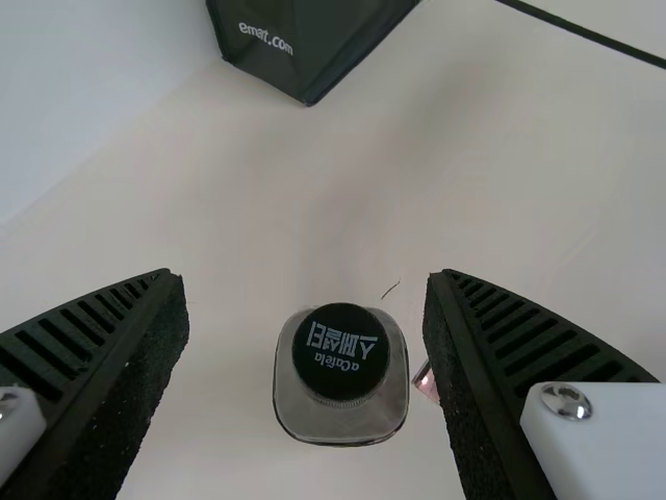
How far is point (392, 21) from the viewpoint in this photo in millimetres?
470

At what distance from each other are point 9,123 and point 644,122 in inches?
23.31

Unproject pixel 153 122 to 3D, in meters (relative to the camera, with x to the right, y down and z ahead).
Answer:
(-0.187, -0.126, 0.421)

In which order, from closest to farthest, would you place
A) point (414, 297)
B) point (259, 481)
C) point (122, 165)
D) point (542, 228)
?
point (259, 481), point (414, 297), point (542, 228), point (122, 165)

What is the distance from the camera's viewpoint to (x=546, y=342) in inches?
3.31

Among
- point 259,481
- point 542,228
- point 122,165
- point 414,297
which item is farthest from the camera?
point 122,165

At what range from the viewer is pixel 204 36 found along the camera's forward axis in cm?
43.1

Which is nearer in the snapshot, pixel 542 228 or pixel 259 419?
pixel 259 419

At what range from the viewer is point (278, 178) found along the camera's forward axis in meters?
0.390

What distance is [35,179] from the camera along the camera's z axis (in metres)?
0.369

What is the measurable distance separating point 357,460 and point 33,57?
39.1 cm

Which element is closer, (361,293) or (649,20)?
(361,293)

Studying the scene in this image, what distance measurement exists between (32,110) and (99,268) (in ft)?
0.462

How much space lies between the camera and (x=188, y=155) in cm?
40.3

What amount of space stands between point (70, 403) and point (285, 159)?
0.347 m

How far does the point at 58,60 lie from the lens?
33.0cm

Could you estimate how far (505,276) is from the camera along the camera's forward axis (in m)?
0.346

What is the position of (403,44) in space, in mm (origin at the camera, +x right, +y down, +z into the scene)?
(81, -231, 468)

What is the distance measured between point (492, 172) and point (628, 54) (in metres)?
0.242

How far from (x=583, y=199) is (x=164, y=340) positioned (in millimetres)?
395

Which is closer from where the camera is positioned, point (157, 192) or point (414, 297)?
point (414, 297)

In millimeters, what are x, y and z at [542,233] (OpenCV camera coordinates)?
(188, -9, 363)

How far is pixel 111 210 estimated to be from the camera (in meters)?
0.377
